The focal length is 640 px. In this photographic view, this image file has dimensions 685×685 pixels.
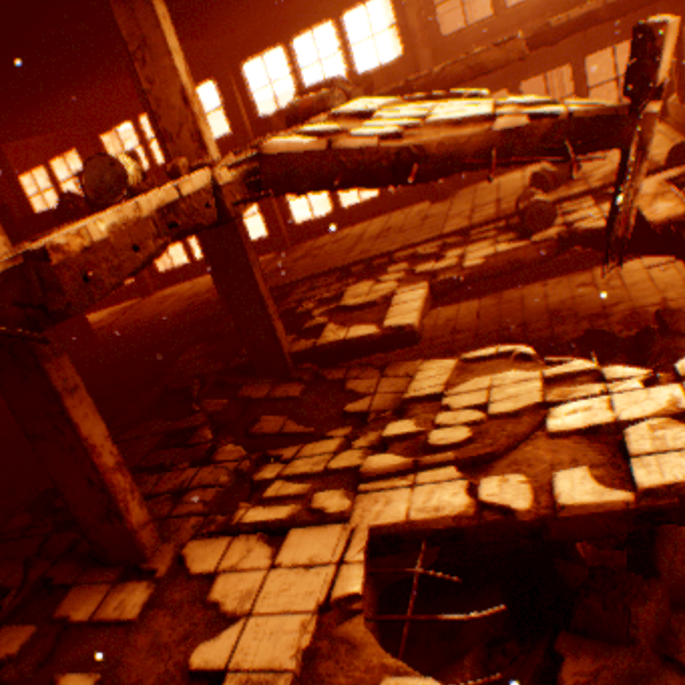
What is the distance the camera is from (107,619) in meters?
5.17

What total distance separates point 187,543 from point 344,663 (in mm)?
2416

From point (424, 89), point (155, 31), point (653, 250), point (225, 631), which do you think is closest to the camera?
point (225, 631)

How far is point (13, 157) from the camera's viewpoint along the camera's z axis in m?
20.8

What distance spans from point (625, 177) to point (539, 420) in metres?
2.19

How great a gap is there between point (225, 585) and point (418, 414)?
3484 millimetres

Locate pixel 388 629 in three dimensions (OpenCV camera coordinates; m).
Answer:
(0.53, 3.34, 7.18)

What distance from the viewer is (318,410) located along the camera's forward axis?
9.35 meters

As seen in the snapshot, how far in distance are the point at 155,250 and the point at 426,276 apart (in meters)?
9.17

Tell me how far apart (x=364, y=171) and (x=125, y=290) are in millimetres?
18377

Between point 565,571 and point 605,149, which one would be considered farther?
point 565,571

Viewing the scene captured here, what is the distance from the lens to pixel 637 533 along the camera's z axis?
6.87 m

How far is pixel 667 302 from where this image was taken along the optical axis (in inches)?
603

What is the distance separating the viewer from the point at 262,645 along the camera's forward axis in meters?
4.37

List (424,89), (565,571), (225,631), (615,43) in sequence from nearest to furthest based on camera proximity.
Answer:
(225,631) < (565,571) < (424,89) < (615,43)

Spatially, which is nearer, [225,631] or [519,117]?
[225,631]

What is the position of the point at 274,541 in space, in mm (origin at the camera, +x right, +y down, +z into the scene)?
(-639, 1850, 5713)

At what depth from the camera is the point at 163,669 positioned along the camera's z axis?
446 cm

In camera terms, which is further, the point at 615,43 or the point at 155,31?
the point at 615,43

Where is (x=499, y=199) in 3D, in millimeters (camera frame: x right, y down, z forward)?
(3304, -2984, 15814)

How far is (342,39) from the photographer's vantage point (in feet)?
59.4

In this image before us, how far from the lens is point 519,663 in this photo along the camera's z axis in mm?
6061

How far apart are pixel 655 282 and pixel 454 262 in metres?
6.37
